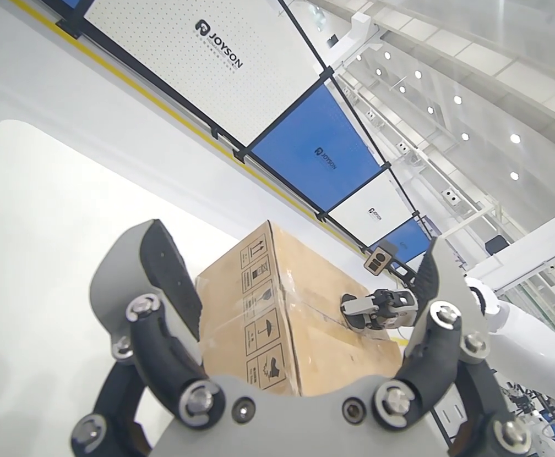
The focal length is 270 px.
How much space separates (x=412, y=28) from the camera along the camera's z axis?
7270 mm

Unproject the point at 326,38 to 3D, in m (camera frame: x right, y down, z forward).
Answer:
(1.409, -5.550, 7.360)

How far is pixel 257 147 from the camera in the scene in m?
2.57

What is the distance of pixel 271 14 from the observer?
181.4 cm

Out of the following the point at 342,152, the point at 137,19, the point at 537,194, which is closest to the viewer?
the point at 137,19

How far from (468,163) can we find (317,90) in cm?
768.1

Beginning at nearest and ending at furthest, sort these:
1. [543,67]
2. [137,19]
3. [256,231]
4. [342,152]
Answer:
1. [256,231]
2. [137,19]
3. [342,152]
4. [543,67]

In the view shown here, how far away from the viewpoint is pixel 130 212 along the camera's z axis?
41.2 centimetres

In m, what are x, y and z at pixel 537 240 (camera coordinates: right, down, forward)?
(6.005, 0.276, 5.366)

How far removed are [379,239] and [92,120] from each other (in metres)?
3.95

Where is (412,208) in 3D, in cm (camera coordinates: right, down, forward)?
(203.5, -30.8, 381.6)

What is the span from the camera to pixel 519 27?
16.908 ft

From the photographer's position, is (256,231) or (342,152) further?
(342,152)

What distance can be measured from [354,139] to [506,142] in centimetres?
702.4

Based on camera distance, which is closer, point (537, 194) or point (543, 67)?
point (543, 67)

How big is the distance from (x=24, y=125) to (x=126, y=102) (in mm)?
1610

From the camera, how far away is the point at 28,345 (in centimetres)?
23.6

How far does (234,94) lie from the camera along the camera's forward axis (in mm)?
2166

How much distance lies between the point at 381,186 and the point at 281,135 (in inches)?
63.21

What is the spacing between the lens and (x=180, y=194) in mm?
1576

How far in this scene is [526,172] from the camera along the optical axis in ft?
22.13

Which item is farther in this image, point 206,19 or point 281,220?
point 281,220

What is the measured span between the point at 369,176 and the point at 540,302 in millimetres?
7779
